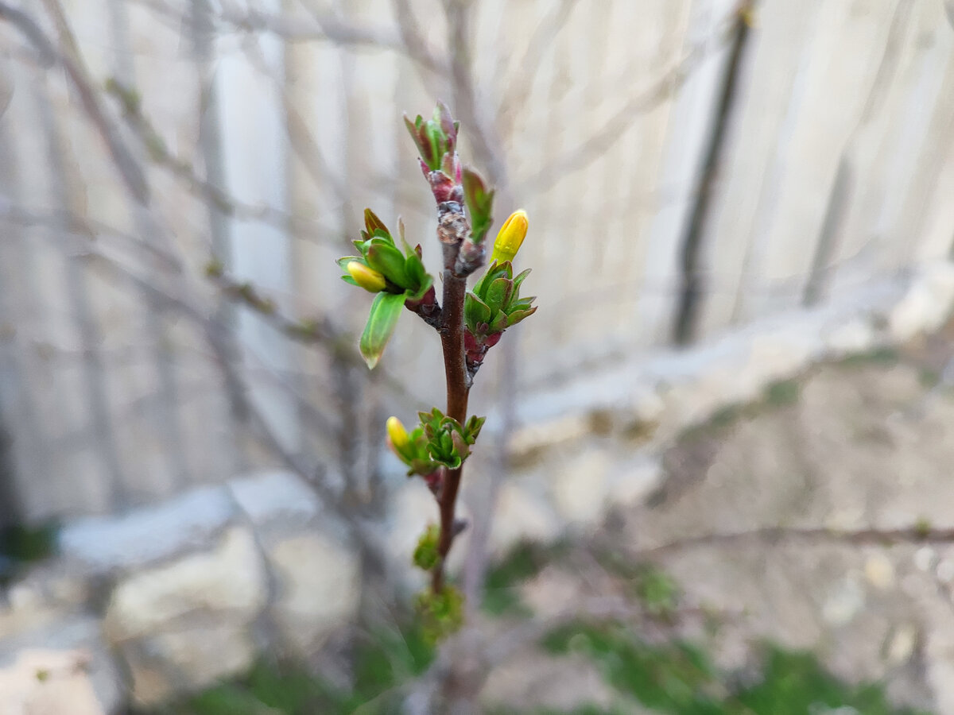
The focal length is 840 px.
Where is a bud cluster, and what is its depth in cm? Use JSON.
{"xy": [496, 295], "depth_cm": 20.3}
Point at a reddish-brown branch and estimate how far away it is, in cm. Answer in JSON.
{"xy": [454, 397], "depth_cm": 21.7}
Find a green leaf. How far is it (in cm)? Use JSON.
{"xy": [380, 326], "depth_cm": 18.7}
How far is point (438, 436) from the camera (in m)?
0.22
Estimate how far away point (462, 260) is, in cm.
18.2
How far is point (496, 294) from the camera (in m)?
0.20
